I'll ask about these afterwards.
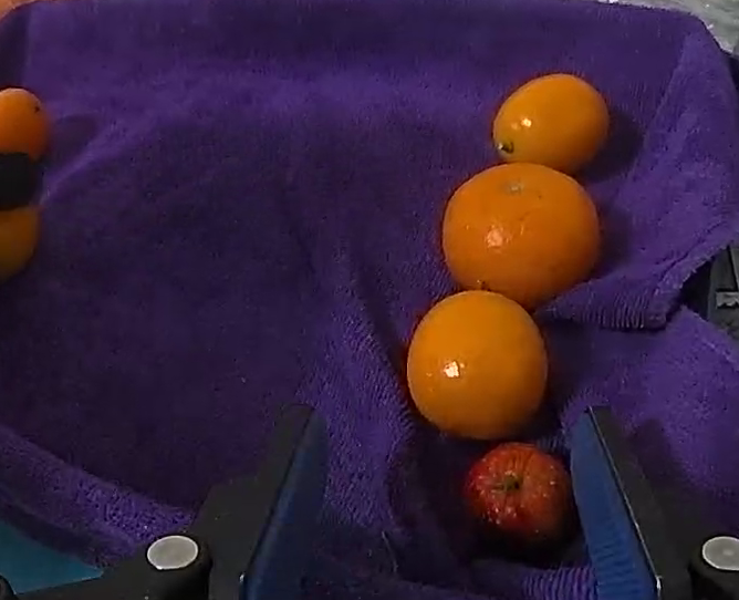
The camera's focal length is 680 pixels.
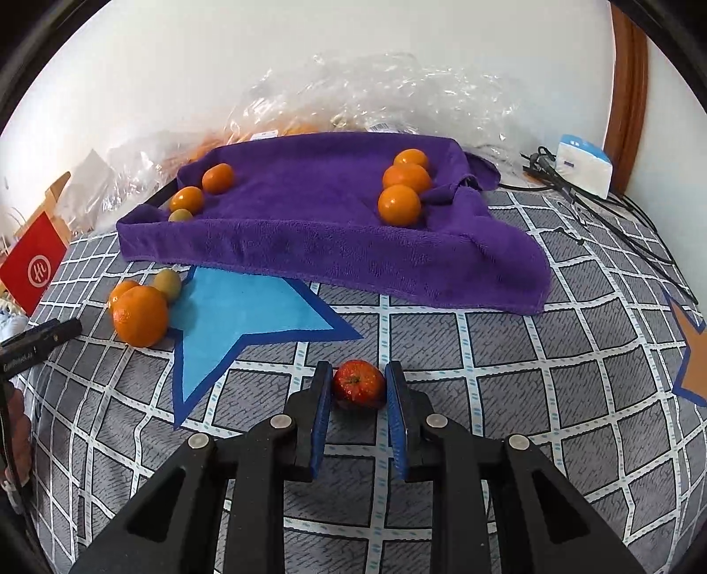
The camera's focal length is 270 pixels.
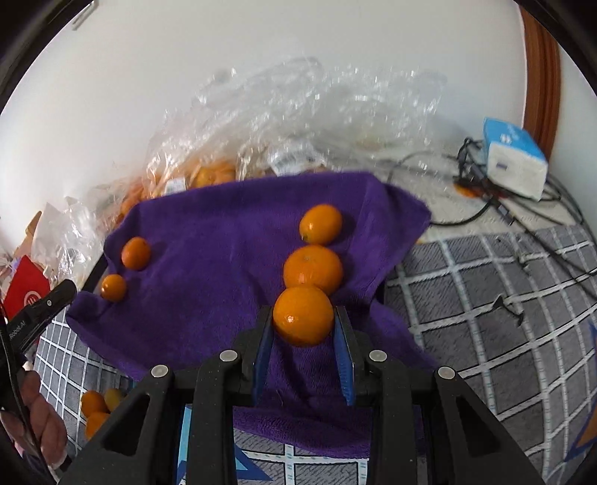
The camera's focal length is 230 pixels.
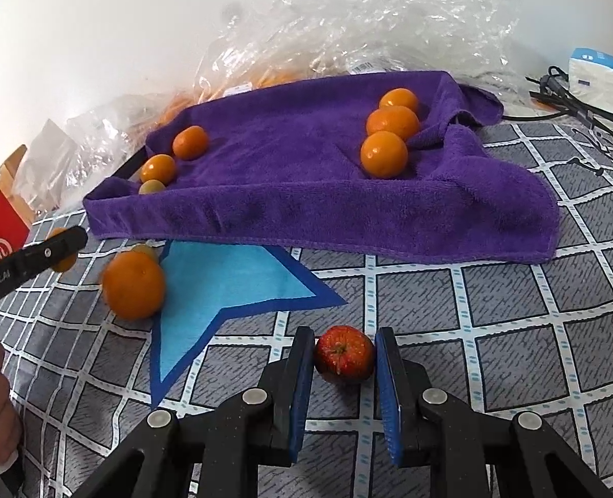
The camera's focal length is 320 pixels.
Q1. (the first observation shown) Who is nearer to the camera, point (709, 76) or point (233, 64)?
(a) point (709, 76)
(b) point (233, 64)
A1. a

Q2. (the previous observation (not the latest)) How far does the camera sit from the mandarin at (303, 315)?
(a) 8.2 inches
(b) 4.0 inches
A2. b

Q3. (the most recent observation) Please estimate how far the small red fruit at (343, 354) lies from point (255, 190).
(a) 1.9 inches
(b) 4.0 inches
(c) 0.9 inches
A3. b

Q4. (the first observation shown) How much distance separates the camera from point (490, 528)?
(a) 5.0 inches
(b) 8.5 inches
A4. a

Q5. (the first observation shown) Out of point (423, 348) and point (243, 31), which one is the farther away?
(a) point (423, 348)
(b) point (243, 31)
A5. b

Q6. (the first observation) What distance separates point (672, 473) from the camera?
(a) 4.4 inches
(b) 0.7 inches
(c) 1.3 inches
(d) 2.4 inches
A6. a

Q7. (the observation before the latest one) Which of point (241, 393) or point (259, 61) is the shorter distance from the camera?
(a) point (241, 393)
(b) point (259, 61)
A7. a

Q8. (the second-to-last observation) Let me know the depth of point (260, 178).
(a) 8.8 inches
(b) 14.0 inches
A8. a

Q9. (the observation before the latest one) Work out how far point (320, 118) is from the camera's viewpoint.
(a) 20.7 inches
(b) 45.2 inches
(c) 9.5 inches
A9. c

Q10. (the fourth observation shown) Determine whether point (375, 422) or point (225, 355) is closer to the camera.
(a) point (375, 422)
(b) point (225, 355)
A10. a

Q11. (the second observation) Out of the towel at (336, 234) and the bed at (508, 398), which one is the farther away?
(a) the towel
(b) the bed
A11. a

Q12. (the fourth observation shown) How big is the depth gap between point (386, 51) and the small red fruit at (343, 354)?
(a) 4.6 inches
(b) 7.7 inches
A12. b

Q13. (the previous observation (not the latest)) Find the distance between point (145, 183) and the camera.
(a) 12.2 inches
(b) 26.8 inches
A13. a

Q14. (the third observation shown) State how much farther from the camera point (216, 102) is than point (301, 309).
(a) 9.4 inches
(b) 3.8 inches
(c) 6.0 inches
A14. c

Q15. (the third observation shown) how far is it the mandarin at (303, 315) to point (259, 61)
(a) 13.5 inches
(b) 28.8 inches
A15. a

